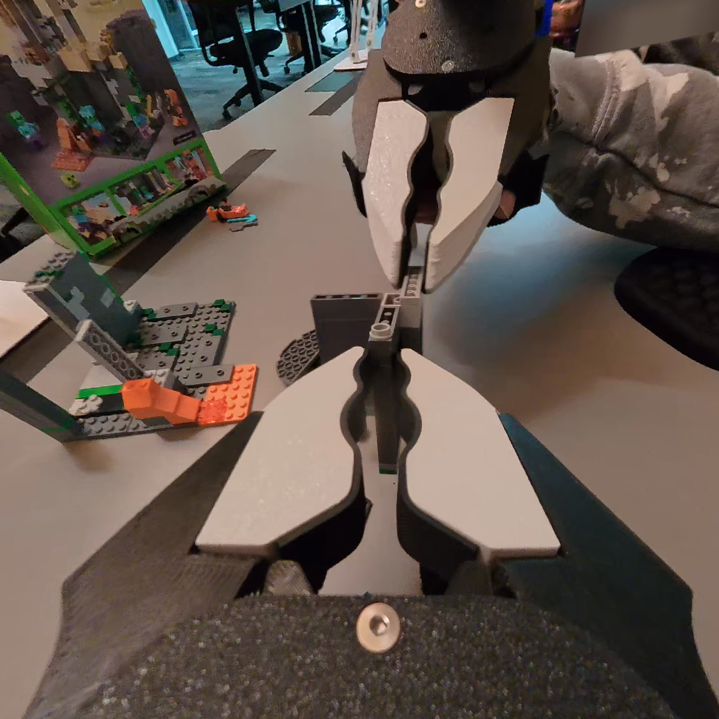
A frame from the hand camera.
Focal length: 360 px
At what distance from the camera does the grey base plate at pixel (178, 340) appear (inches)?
11.8 inches

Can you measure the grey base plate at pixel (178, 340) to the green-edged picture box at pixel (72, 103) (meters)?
0.263 meters

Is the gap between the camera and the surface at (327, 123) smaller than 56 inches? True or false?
True

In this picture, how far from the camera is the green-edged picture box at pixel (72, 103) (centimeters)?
37.1 centimeters

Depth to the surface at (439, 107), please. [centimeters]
19.2 centimeters

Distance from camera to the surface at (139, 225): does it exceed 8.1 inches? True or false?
True

